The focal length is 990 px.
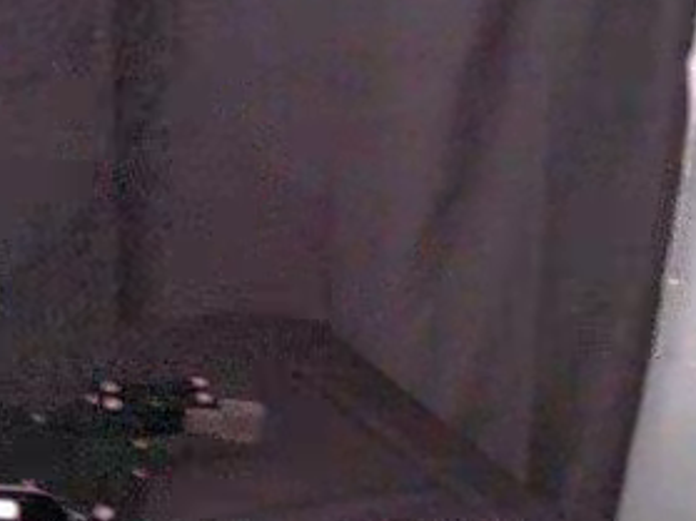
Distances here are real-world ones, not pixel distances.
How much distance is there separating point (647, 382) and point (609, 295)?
108 millimetres

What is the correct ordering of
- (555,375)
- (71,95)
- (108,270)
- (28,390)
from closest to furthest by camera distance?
1. (28,390)
2. (71,95)
3. (108,270)
4. (555,375)

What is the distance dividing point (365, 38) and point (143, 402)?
50.4 cm

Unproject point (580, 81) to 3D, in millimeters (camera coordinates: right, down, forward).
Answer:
(203, -157, 874)

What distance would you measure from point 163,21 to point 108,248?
19.9 centimetres

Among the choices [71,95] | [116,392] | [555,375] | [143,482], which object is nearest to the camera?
[143,482]

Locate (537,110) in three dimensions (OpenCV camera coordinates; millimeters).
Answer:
(168, -132, 886)

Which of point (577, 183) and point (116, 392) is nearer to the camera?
point (116, 392)

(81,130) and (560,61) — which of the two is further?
(560,61)

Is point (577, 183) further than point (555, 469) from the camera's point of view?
No

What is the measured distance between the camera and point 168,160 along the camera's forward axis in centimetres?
85.1

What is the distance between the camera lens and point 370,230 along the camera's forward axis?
3.013 ft

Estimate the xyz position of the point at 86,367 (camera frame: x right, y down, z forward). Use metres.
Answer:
(-0.212, 0.087, 0.788)

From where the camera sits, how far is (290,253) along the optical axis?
3.008 ft

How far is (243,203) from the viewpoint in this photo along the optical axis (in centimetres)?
88.7

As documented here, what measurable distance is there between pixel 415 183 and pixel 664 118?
0.734 ft

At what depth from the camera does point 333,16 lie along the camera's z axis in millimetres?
844

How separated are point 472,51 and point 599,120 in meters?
0.129

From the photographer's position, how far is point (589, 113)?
2.890 ft

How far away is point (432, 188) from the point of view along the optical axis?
0.908 metres

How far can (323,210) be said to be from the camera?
0.908m

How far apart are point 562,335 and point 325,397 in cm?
28.1

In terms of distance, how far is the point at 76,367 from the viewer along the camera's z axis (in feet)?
2.583
